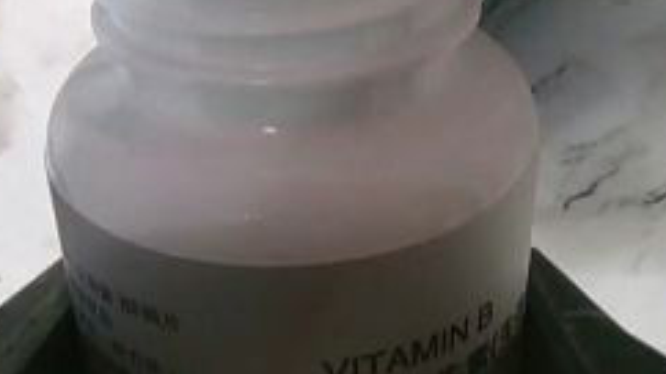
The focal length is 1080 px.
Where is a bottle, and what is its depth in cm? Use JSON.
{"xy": [295, 141], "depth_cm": 9.4}
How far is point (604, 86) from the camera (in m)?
0.159
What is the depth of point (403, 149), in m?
0.095
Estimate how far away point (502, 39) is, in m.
0.161
